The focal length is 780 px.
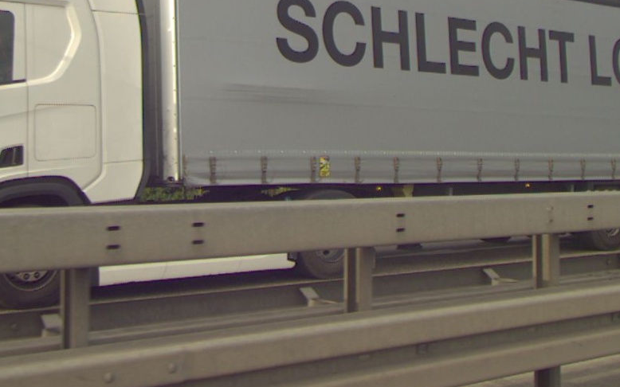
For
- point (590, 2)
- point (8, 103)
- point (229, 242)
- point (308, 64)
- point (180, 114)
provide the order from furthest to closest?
point (590, 2) > point (308, 64) > point (180, 114) > point (8, 103) > point (229, 242)

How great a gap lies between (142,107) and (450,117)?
15.4ft

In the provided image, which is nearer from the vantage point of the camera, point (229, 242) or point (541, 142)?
point (229, 242)

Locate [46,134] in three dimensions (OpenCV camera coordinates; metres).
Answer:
(-2.58, -0.55, 7.40)

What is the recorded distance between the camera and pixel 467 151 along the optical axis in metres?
11.3

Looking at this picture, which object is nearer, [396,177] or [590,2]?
[396,177]

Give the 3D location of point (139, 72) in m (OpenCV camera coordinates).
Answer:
(-1.79, -1.21, 7.99)

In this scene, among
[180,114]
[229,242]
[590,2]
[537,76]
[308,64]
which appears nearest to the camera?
[229,242]

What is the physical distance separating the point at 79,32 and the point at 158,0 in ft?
3.60

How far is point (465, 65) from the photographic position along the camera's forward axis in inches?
440

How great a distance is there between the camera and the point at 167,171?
27.1ft

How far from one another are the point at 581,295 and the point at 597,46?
10.2 m

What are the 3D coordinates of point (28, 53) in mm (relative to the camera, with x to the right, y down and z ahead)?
(-2739, -1303, 7279)

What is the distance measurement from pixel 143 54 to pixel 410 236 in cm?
530

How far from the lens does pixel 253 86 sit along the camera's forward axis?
349 inches

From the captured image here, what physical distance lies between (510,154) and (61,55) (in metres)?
6.86

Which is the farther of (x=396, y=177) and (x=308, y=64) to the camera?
(x=396, y=177)

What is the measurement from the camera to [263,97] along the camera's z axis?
9008mm

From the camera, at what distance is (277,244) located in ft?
10.0

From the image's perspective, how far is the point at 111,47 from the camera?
7835mm

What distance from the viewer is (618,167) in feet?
44.3

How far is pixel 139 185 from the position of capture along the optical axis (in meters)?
7.99

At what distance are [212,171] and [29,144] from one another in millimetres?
2082
